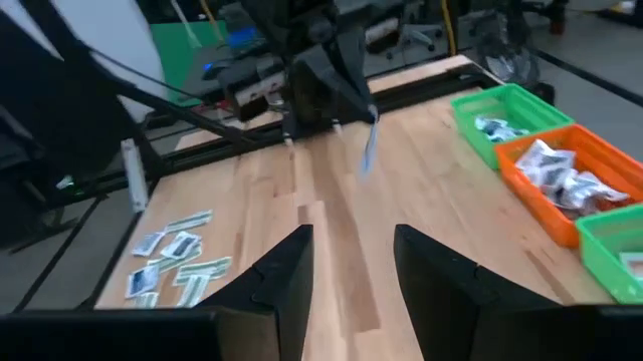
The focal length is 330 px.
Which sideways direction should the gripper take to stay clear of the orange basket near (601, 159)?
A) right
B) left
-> B)
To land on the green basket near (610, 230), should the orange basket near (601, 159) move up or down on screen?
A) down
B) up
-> A)
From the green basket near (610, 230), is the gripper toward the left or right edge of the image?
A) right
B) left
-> B)
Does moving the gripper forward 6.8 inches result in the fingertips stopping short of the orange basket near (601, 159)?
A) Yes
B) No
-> A)
